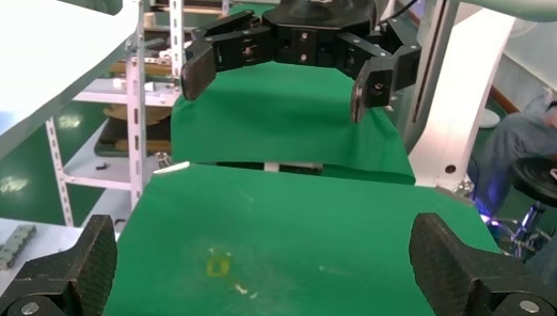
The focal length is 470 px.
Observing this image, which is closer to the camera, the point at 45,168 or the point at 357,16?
the point at 357,16

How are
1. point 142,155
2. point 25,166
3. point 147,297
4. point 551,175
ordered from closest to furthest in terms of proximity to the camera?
point 147,297, point 142,155, point 551,175, point 25,166

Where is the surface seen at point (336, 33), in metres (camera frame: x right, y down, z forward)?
(0.040, -0.087, 0.343)

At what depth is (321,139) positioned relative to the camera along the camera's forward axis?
140.9cm

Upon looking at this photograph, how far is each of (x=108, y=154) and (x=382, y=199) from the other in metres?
1.34

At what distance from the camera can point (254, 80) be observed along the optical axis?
142.4 centimetres

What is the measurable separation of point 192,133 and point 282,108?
271 mm

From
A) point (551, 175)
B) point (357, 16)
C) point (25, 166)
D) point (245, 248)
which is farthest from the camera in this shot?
point (25, 166)

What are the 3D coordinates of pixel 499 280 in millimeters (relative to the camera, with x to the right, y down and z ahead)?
(56, 32, 123)

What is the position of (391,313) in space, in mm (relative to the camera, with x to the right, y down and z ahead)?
(150, 209, 626)

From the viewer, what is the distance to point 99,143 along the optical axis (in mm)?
1893

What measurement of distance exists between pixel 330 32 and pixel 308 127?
3.464 feet

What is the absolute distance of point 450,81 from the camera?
181.4 cm

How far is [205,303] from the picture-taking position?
602mm

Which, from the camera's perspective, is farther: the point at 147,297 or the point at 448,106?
the point at 448,106

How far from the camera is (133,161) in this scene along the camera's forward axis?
828 millimetres

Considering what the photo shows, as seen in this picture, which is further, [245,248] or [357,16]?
[245,248]

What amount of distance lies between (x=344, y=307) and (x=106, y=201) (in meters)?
1.75

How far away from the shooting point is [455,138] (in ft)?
6.20

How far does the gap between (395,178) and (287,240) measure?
68.8cm

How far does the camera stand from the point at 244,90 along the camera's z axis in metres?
1.36

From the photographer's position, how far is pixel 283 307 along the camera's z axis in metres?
0.61

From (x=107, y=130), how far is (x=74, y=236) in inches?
48.24
